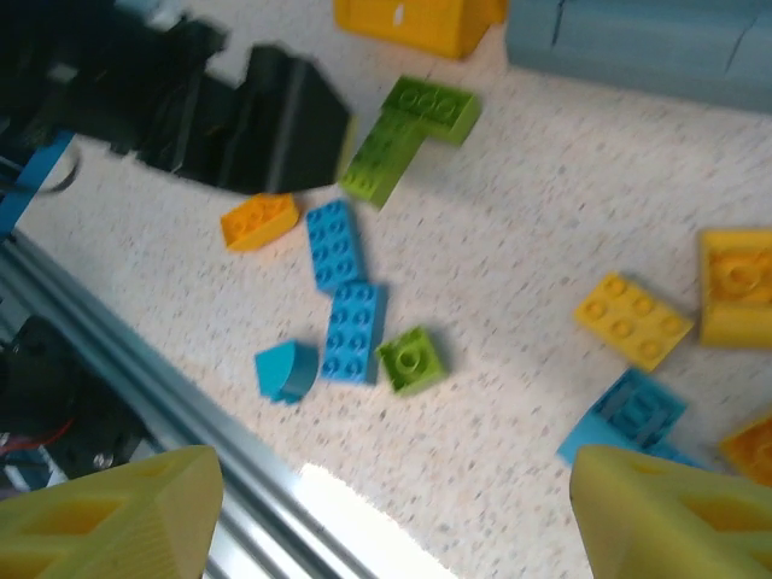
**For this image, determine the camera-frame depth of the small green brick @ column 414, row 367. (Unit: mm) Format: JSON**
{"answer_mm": 274}

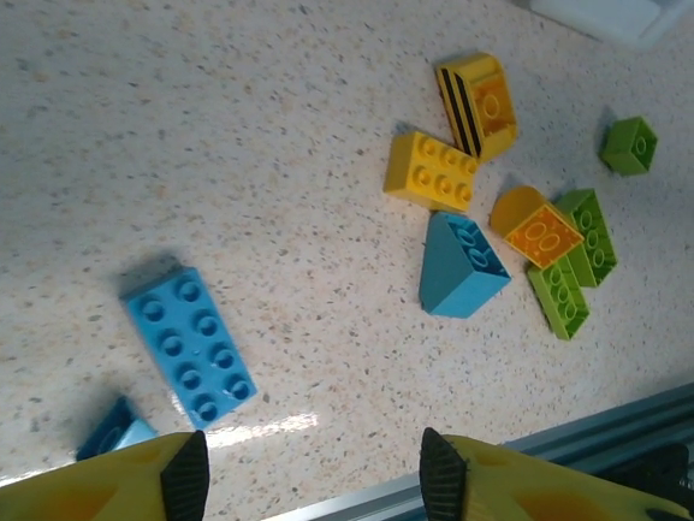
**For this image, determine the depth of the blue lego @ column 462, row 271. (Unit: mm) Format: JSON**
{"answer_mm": 251}

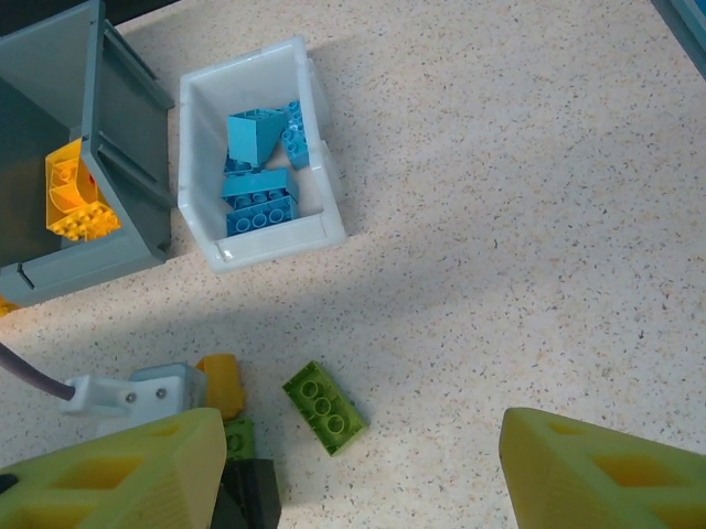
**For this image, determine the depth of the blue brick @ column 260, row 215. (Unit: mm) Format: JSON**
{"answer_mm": 382}

